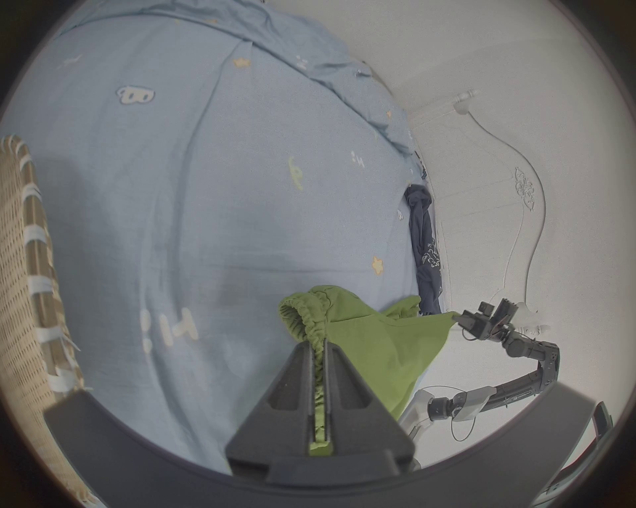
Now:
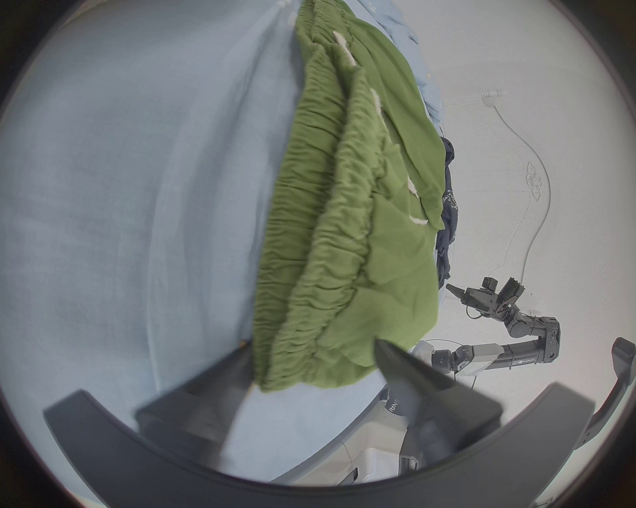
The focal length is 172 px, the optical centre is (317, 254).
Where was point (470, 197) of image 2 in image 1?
[459, 224]
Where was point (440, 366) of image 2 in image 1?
[436, 415]
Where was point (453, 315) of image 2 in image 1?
[459, 346]
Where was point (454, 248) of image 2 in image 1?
[451, 283]
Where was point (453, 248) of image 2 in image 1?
[450, 280]
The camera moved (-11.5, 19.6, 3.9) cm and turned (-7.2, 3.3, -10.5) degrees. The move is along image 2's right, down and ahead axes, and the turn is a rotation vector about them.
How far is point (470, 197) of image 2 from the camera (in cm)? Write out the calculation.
Same point in image 1: (459, 224)
Lens distortion: too large to triangulate
Depth by eye ≈ 73.7 cm
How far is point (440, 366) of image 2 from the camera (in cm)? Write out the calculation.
Same point in image 1: (436, 415)
Lens distortion: too large to triangulate
Depth by eye ≈ 41.0 cm
